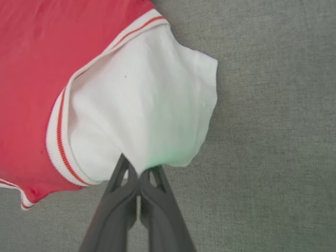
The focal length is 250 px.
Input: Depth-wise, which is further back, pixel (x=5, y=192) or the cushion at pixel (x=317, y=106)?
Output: Pixel (x=5, y=192).
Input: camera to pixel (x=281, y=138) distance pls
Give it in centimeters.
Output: 17.9 cm.
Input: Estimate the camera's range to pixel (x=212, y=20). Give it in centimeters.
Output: 21.6 cm.
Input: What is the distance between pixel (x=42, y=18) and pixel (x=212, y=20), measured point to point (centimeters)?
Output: 18.8 cm.
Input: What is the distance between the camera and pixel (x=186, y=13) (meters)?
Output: 0.225 m.
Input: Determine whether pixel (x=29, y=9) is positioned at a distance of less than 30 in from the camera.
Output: Yes.
